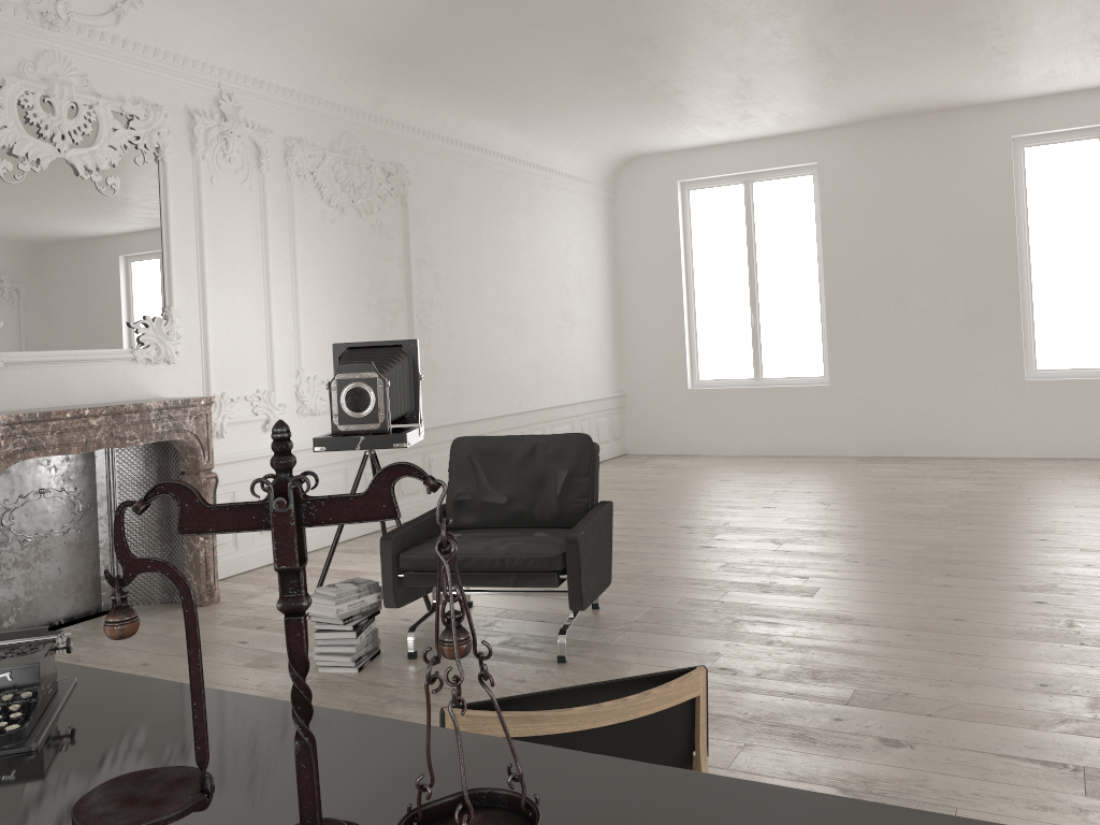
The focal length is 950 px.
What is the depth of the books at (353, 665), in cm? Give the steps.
Endpoints: (317, 667), (380, 653)
Actual size: about 30.7 cm
Size in pixels = sqrt((380 - 317)^2 + (667 - 653)^2) = 65 px
Depth = focal length * actual size / size in pixels = 950 * 30.7 / 65 = 448.7 cm
